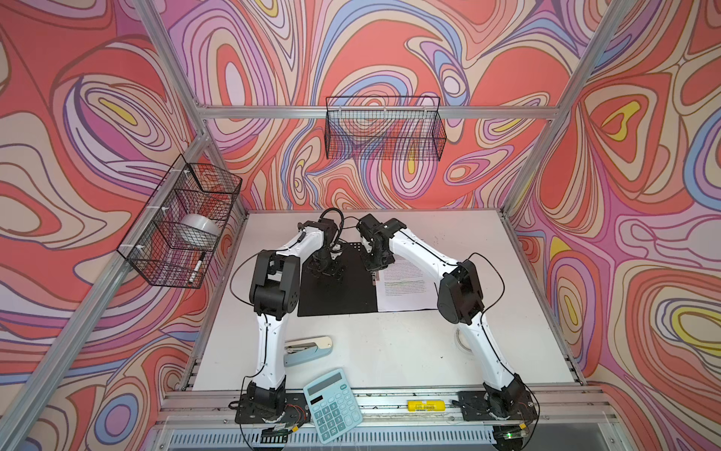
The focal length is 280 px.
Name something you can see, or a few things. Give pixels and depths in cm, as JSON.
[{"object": "teal calculator", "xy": [334, 410], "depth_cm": 72.3}, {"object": "blue cream stapler", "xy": [300, 351], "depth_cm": 81.9}]
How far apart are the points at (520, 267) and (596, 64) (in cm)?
67.4
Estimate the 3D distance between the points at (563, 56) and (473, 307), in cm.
80.9
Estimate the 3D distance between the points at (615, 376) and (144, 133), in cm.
139.2
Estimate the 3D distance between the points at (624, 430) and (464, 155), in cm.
94.2
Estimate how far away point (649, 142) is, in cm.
64.9
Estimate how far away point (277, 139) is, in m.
1.022
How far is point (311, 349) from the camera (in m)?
0.818
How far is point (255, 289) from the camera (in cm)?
59.4
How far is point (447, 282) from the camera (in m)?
0.584
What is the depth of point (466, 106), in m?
0.942
